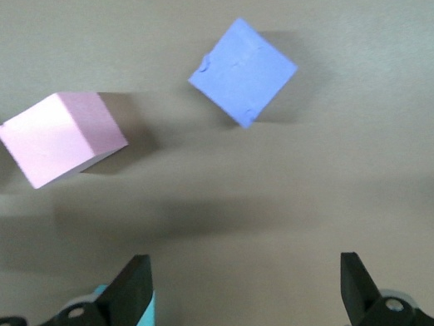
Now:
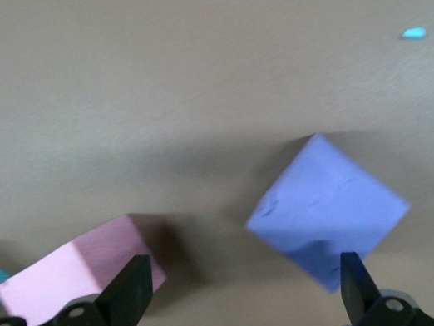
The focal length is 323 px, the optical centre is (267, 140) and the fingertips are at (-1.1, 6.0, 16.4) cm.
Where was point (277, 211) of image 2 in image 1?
[210, 69]
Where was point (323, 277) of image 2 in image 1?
[240, 116]
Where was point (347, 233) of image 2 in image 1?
[256, 84]
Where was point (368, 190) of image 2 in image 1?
[271, 55]
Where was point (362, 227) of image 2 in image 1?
[267, 80]
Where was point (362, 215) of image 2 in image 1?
[267, 72]
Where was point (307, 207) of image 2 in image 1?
[230, 67]
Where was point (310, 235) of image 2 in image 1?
[232, 86]
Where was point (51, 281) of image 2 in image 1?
[41, 123]
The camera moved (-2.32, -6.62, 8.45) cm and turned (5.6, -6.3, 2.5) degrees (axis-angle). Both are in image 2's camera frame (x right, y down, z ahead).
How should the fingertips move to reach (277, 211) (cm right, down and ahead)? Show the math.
In image 1: (210, 69)
Lens distortion: small
Without the rotation = (210, 69) rotated by (-5.6, 6.3, -2.5) degrees = (244, 104)
Disparity in y = 104 - 211 = -107 px
Pixels from centre = 104 - 140 = -36 px
Depth = (focal length · move down - pixels from centre · move ahead) / disparity = (323 · (-6.62) - (-36) · 8.45) / (-107) = (-2138.26 - (-304.2)) / (-107) = -1834.06 / (-107) = 17.1 cm
Right of the camera = (x - centre x) · depth / focal length = (277 - 267) · 17.1 / 323 = 0.5 cm
Down from the camera = (y - centre y) · depth / focal length = (211 - 140) · 17.1 / 323 = 3.8 cm
From the fingertips = (right, down, depth) - fingertips = (0.5, 3.8, 17.1) - (-1.1, 6.0, 16.4) = (1.6, -2.2, 0.7) cm
If I closed now, would that point be between the fingertips? no
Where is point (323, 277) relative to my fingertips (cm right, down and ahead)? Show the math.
In image 1: (240, 116)
Lens distortion: small
Without the rotation = (240, 116) rotated by (-5.6, 6.3, -2.5) degrees = (275, 148)
Disparity in y = 148 - 277 = -129 px
Pixels from centre = 148 - 140 = 8 px
Depth = (focal length · move down - pixels from centre · move ahead) / disparity = (323 · (-6.62) - 8 · 8.45) / (-129) = (-2138.26 - 67.6) / (-129) = -2205.86 / (-129) = 17.1 cm
Right of the camera = (x - centre x) · depth / focal length = (323 - 267) · 17.1 / 323 = 3.0 cm
Down from the camera = (y - centre y) · depth / focal length = (277 - 140) · 17.1 / 323 = 7.3 cm
From the fingertips = (right, down, depth) - fingertips = (3.0, 7.3, 17.1) - (-1.1, 6.0, 16.4) = (4.1, 1.3, 0.7) cm
If I closed now, would that point be between the fingertips? maybe
